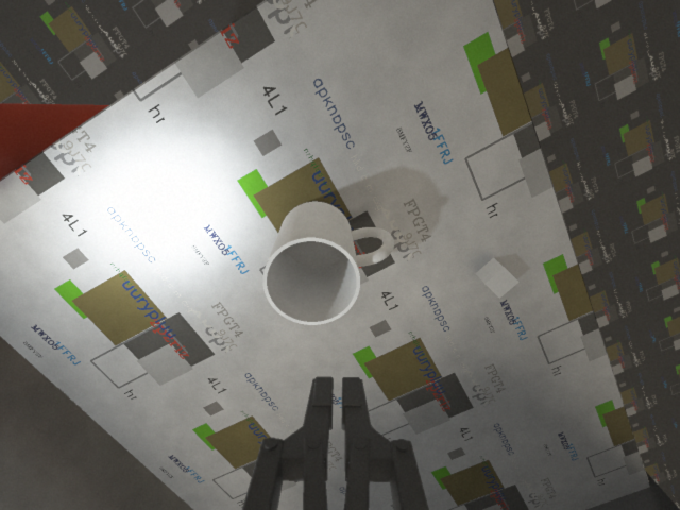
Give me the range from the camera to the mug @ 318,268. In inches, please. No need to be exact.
16
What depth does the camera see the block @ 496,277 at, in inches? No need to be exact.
15
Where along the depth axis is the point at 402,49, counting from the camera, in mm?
329
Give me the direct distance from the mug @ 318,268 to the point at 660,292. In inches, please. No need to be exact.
68
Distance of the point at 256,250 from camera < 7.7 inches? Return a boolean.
False
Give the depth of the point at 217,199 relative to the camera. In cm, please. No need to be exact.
38
